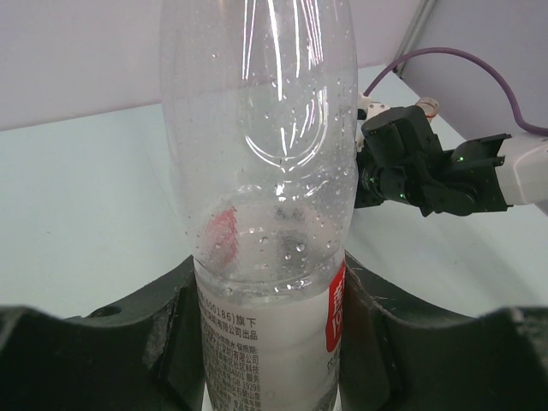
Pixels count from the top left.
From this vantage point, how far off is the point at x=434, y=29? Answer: 838 mm
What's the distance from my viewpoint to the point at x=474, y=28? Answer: 755 mm
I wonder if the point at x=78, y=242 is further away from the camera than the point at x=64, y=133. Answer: no
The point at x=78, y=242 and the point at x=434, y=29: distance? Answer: 923 mm
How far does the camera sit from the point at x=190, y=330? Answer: 90 mm
